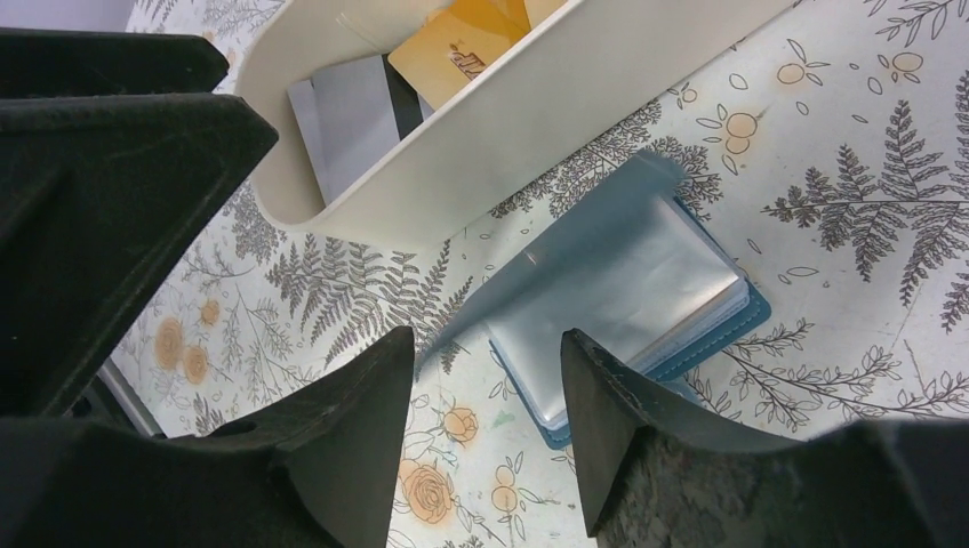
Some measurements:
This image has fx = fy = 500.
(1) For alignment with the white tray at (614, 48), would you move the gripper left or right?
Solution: right
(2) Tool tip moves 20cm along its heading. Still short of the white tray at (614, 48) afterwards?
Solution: no
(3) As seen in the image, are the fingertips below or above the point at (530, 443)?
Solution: above
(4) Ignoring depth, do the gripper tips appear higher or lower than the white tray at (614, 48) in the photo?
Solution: lower
